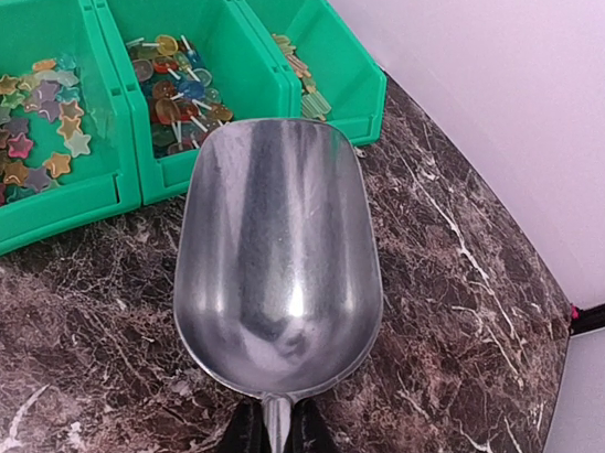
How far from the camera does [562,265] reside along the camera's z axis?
0.534 metres

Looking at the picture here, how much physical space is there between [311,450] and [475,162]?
55.5 centimetres

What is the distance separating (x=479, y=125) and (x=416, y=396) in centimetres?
38.4

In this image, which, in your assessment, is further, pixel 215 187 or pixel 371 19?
pixel 371 19

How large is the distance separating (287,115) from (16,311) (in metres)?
0.240

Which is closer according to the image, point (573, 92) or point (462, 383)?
point (462, 383)

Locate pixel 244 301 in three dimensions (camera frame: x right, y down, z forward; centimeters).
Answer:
(-1.5, 2.0, 9.9)

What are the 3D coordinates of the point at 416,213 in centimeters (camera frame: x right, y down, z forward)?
(12.6, -1.4, 40.4)

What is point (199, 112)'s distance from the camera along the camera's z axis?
11.94 inches

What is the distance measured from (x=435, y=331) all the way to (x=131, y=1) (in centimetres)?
41.0

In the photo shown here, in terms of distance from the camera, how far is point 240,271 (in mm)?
103

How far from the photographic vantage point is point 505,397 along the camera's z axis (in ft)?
1.217

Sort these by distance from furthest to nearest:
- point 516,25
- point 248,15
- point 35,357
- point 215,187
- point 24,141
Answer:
point 516,25 > point 248,15 > point 24,141 > point 35,357 > point 215,187

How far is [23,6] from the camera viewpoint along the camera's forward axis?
0.190 meters

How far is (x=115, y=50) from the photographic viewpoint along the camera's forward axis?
0.683ft

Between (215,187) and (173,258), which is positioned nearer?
(215,187)

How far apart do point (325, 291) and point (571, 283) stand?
64.7 centimetres

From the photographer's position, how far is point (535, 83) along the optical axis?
0.412 m

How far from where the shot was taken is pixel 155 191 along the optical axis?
0.764ft

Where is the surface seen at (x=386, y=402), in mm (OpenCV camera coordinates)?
(74, 151, 297)

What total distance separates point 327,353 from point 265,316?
0.062 feet

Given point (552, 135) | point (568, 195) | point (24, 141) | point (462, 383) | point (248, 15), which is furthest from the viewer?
point (568, 195)

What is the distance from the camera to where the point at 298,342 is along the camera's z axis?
0.316 feet
